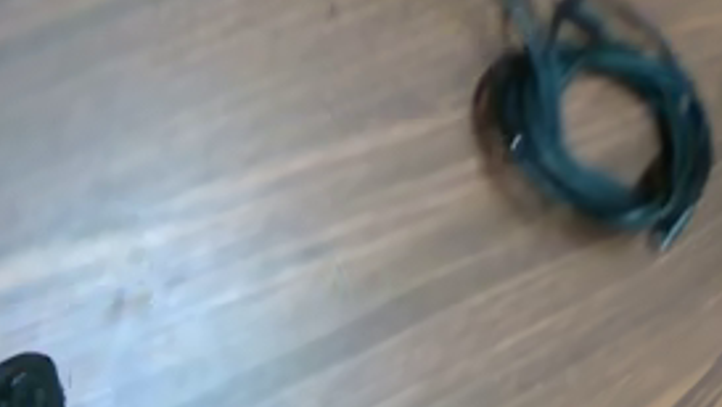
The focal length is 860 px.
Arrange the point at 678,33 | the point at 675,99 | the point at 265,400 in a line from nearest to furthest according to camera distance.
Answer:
the point at 265,400
the point at 675,99
the point at 678,33

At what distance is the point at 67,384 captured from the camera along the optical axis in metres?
0.314

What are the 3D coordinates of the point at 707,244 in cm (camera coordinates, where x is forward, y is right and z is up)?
(41.5, 17.3, -2.1)

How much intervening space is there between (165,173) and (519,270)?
15.3 cm

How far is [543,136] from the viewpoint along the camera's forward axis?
0.382m

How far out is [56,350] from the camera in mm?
317

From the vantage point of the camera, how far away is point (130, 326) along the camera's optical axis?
0.326 m

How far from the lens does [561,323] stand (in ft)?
1.235

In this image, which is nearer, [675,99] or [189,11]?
[189,11]

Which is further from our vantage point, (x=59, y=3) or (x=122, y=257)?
(x=59, y=3)

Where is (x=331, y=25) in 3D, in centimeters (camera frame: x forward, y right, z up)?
(38.9, -1.3, 8.1)

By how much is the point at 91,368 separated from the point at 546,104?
214 millimetres

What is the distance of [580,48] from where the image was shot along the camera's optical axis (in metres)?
0.422

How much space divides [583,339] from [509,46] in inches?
5.71

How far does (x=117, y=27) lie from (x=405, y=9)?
0.128 meters

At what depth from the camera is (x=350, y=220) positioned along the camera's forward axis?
0.363 meters

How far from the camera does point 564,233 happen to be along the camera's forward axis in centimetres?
39.2

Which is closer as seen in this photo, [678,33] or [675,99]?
[675,99]

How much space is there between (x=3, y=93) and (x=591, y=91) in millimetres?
262

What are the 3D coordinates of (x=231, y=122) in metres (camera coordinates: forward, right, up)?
(0.361, -0.051, 0.034)

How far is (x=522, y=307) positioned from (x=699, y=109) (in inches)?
5.91

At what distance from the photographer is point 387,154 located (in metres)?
0.377

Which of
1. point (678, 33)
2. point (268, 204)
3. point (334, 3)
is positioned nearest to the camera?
point (268, 204)
